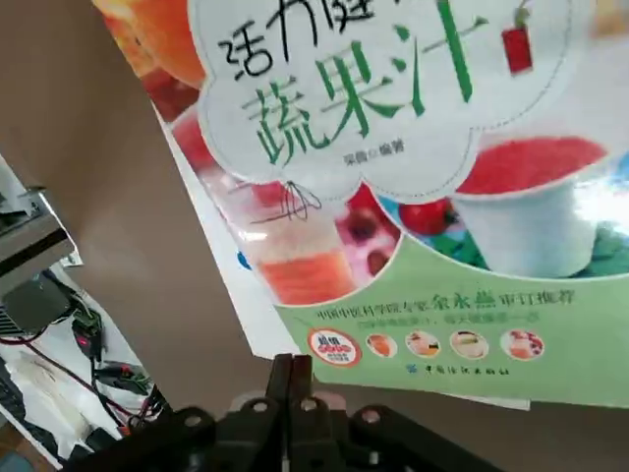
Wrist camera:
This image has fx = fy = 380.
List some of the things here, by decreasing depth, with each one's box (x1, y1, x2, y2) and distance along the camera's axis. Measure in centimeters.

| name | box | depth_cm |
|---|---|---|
| black electrical connector | [94, 362, 149, 396] | 47.4 |
| black electrical connector | [72, 316, 103, 362] | 44.8 |
| gray metal device | [0, 156, 74, 299] | 31.9 |
| green recipe book | [93, 0, 629, 407] | 14.0 |

